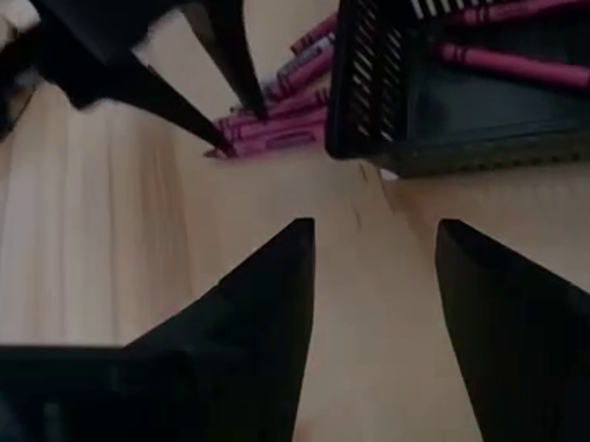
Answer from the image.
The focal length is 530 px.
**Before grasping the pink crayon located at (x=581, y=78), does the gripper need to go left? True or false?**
False.

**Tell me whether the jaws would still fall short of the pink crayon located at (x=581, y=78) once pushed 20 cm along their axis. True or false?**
False.

